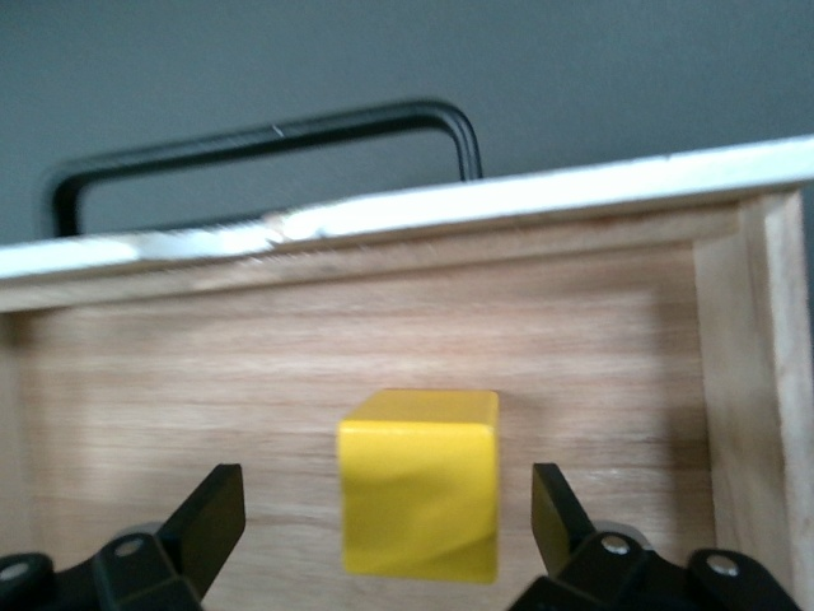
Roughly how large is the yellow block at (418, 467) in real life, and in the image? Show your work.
True size ≈ 6.1 cm
Edges: (418, 391), (418, 577)
Size in pixels = 577 − 391 = 186 px
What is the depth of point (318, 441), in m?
0.205
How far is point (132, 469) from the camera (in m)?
0.219
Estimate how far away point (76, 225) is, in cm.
18.1
